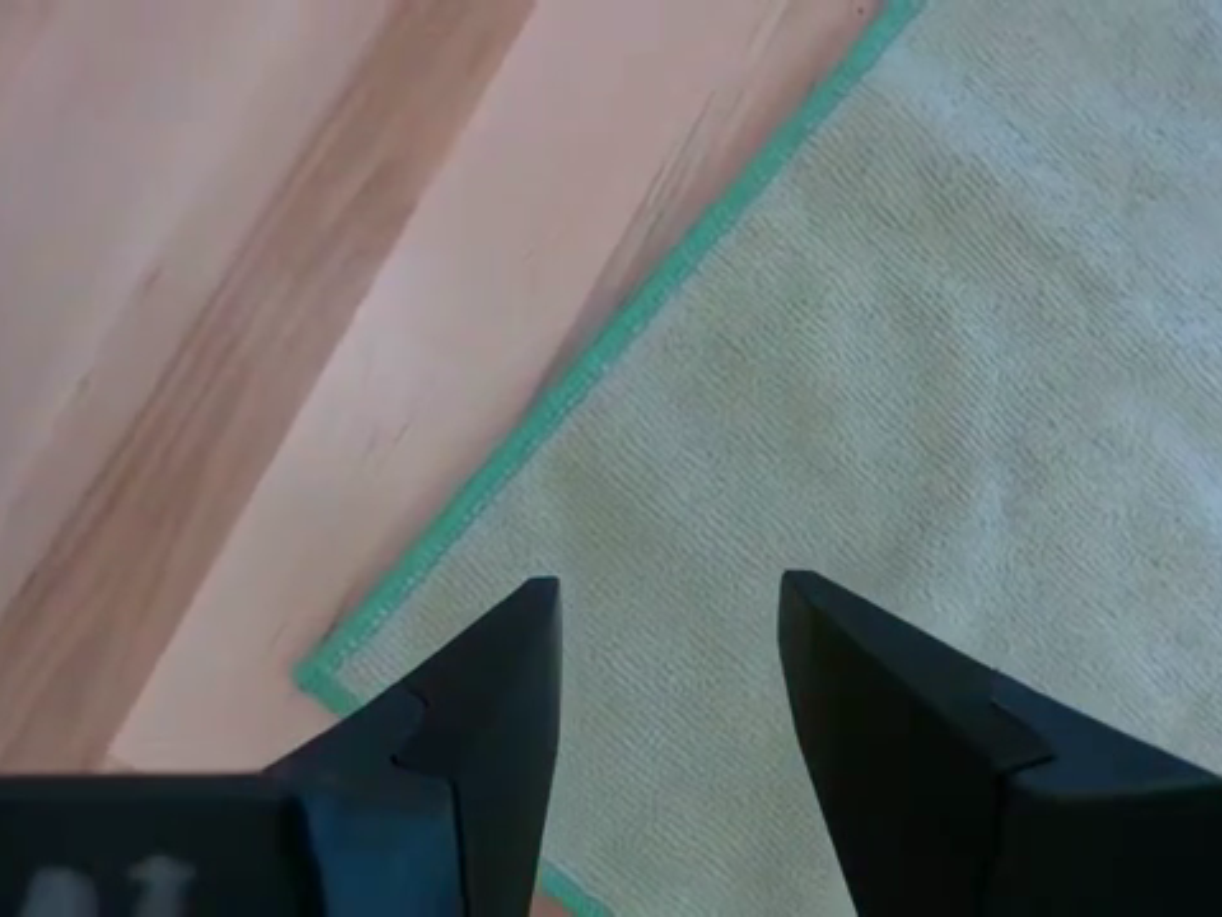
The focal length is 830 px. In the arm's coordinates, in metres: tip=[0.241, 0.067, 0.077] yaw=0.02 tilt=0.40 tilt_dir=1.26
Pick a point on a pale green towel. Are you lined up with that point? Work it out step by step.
Pale green towel: pixel (1004, 385)
Going straight down, the gripper lands at: (585, 557)
Error right in the picture: about 0.107 m
Error up in the picture: about 0.042 m
Picture right, in the arm's axes = (cos(yaw), sin(yaw)) = (cos(0.02), sin(0.02)) = (1.000, 0.020)
Picture up, in the arm's axes = (-sin(yaw), cos(yaw)) = (-0.020, 1.000)
Move = error right * picture right + error up * picture up = 0.107 * (1.000, 0.020) + 0.042 * (-0.020, 1.000) = (0.106, 0.044) m
New position = tip + move = (0.241, 0.067) + (0.106, 0.044) = (0.347, 0.111) m
Distance to move = sqrt(0.106^2 + 0.044^2) = 0.115 m
Lined up (within 0.02 m)? 0.115 >= 0.02, so no
